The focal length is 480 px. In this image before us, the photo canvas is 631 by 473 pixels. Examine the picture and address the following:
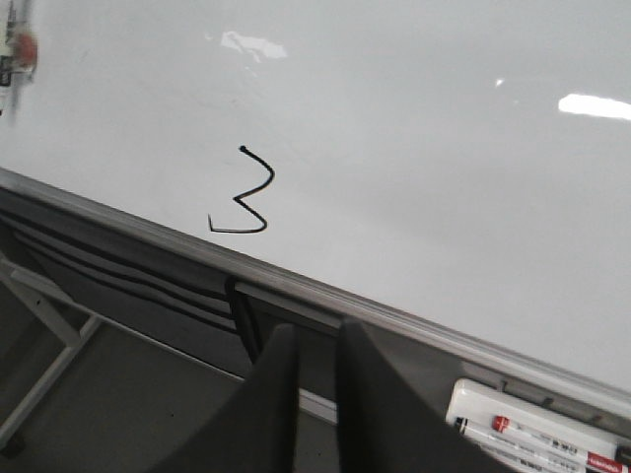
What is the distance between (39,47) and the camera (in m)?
0.43

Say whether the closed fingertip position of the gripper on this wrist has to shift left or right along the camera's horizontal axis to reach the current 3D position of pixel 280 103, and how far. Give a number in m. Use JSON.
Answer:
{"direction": "left", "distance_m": 0.029}

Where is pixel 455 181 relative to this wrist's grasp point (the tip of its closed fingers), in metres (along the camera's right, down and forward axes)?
(0.089, -0.061, 0.200)

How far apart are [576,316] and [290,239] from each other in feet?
0.67

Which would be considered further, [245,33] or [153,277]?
[153,277]

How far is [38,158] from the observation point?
18.29 inches

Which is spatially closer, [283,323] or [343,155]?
[343,155]

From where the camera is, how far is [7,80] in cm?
43.3

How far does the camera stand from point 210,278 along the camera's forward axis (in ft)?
1.74

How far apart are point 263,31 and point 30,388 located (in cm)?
121.5

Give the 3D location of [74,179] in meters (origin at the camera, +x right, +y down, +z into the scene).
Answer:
(-0.229, -0.043, 0.454)

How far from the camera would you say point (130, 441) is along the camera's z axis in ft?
3.73

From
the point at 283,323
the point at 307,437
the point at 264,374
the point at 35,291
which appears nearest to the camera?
the point at 264,374

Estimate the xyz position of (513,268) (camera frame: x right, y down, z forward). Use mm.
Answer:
(127, 28, 319)

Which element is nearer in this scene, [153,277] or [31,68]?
[31,68]

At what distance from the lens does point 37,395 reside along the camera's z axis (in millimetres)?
1149

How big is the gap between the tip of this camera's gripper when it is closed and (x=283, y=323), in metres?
0.46

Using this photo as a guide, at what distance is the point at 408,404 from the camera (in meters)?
0.08

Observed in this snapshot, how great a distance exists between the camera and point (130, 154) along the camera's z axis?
1.379ft

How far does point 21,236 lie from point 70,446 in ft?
2.25

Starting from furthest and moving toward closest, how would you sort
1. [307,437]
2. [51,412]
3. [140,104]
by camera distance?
[51,412] > [307,437] > [140,104]

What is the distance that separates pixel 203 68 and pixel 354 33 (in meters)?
0.12

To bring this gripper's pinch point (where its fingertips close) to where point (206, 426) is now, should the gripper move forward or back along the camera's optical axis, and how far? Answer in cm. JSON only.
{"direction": "back", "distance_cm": 4.4}

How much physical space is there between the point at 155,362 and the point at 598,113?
1.21m

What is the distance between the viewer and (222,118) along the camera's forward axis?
14.79 inches

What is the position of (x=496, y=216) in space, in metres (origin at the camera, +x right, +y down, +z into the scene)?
(0.114, -0.006, 0.314)

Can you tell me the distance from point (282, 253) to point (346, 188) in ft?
0.26
